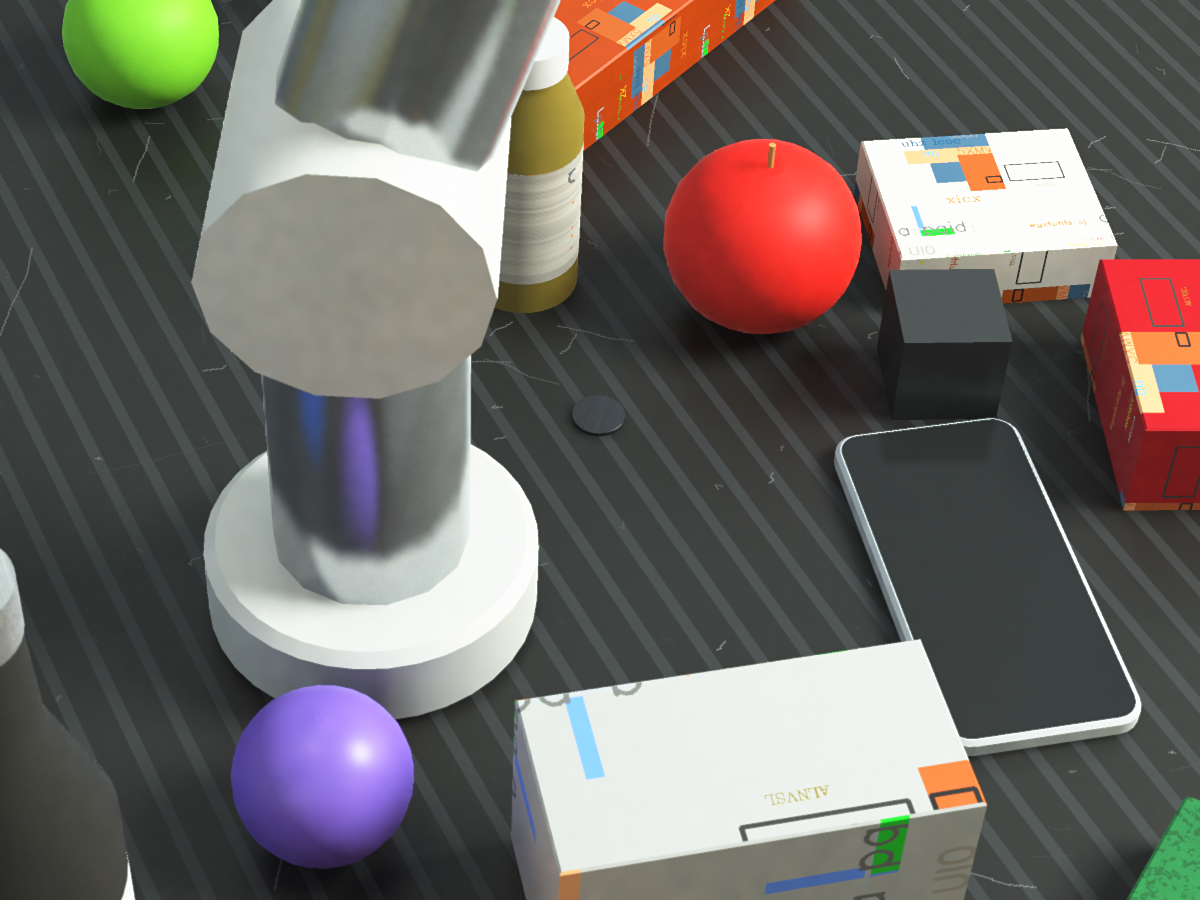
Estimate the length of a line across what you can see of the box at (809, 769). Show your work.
Actual span ≈ 13.8 cm
Edges: (513, 769), (972, 769)
Span in the image = 972 - 513 = 459 px
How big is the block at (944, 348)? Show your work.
Actual span ≈ 5.6 cm
Edges: (944, 269), (944, 418)
Span in the image = 418 - 269 = 149 px
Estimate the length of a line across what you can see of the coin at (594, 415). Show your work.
Actual span ≈ 1.9 cm
Edges: (572, 415), (624, 415)
Span in the image = 624 - 572 = 52 px
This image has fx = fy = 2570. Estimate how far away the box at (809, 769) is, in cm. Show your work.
Distance from the camera = focal length · actual span / span in the image = 2570 · 13.8 / 459 = 77.3 cm
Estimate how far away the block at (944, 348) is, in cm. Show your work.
Distance from the camera = focal length · actual span / span in the image = 2570 · 5.6 / 149 = 96.6 cm
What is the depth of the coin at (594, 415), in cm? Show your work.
Distance from the camera = focal length · actual span / span in the image = 2570 · 1.9 / 52 = 93.9 cm
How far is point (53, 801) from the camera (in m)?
0.627
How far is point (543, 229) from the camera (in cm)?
96.6
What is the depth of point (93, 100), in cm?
107.6
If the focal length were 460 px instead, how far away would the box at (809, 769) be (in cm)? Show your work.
Distance from the camera = focal length · actual span / span in the image = 460 · 13.8 / 459 = 13.8 cm
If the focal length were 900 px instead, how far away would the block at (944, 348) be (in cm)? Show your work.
Distance from the camera = focal length · actual span / span in the image = 900 · 5.6 / 149 = 33.8 cm
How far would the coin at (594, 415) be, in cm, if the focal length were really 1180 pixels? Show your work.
Distance from the camera = focal length · actual span / span in the image = 1180 · 1.9 / 52 = 43.1 cm
